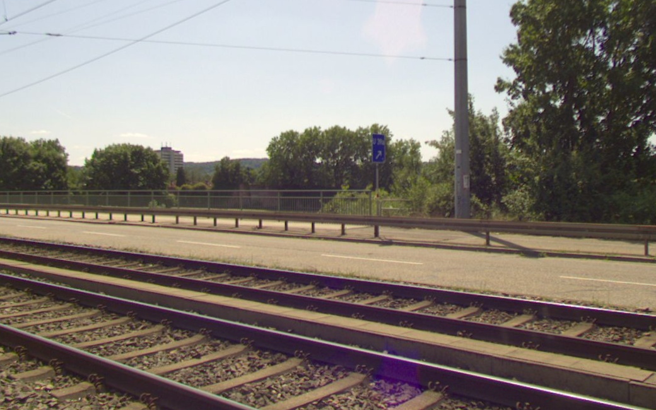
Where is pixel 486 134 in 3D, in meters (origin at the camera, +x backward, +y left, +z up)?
(-26.26, -6.64, 2.90)

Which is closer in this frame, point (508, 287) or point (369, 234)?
point (508, 287)

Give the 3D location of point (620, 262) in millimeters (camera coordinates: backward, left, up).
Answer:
(-14485, -6676, -1277)

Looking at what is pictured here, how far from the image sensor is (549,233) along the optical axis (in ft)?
52.8

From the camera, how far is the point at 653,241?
14.7m

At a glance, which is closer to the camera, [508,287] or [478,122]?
[508,287]

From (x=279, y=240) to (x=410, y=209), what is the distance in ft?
18.6

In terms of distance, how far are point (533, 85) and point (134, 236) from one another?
626 inches

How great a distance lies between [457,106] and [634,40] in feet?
24.5

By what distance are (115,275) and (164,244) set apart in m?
8.90

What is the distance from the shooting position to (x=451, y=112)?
81.6 feet

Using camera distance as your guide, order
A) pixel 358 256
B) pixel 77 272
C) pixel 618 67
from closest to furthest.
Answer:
pixel 77 272
pixel 358 256
pixel 618 67

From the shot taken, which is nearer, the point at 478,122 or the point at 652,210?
the point at 652,210

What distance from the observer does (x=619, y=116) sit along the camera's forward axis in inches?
913

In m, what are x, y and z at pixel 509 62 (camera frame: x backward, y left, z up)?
(-25.24, -7.36, 5.59)

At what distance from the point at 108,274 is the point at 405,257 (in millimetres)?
7556

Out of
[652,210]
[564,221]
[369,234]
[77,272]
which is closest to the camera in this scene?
[77,272]

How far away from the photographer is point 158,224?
28613mm

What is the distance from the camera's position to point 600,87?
21870 mm

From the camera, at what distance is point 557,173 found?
20.2m

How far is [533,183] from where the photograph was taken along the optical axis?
955 inches

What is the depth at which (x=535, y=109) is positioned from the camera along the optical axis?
23104mm

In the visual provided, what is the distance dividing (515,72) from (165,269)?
1867 cm
